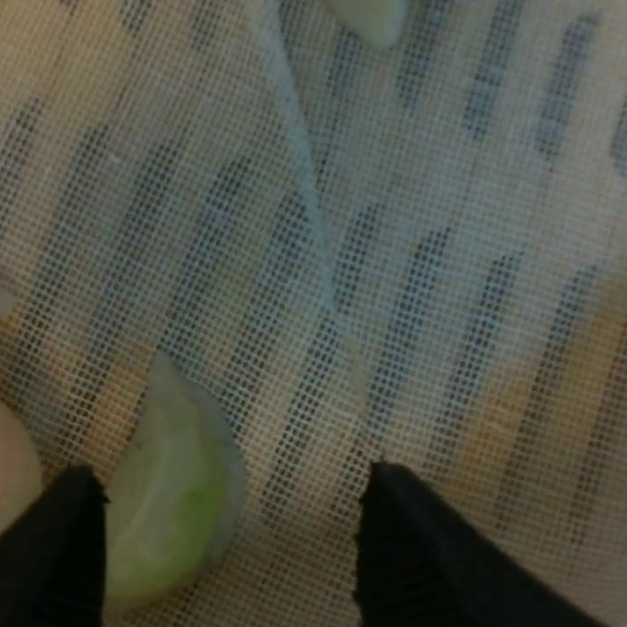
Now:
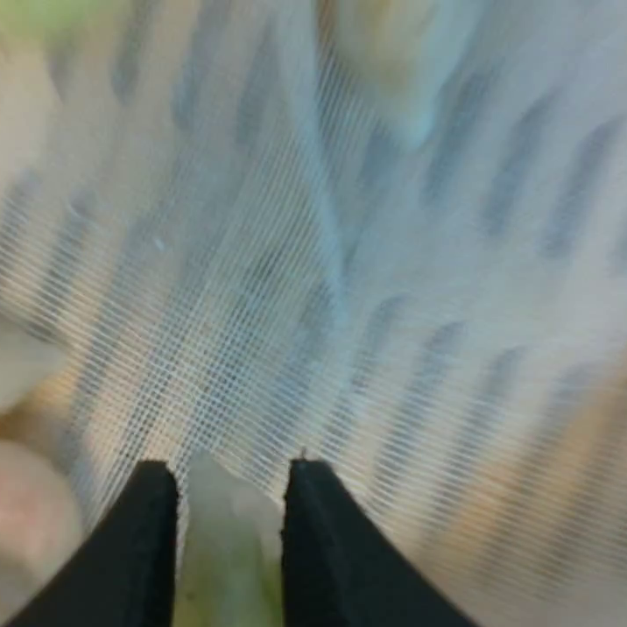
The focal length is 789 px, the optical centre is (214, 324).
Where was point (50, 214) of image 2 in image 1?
out of view
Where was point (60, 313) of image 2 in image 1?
[6, 239]
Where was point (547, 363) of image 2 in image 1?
[551, 271]
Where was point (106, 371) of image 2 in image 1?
[59, 304]
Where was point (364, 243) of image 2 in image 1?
[340, 146]
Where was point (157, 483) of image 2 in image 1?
on the gripper
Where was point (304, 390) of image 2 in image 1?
[281, 315]
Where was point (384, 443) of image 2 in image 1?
[374, 371]
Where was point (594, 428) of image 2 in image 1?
[608, 342]
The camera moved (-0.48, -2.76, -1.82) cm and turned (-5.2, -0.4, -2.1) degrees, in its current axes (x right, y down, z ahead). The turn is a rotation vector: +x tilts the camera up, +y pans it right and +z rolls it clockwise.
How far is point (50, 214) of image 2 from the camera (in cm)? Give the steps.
Same point in image 1: out of view, so can't triangulate
Depth ≈ 15.8 cm
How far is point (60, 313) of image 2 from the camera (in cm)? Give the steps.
Same point in image 1: (6, 239)
Lens distortion: small
With the camera's turn undone = (6, 239) rotated by (5.2, 0.4, 2.1) degrees = (14, 158)
Shift in y = 158 − 313 = -155 px
Pixels from centre = 158 − 324 = -166 px
Depth = (focal length × move down − pixels from centre × move ahead) ÷ shift = (789 × (-2.76) − (-166) × (-1.82)) ÷ (-155) = (-2177.64 − 302.12) ÷ (-155) = -2479.76 ÷ (-155) = 16.0 cm
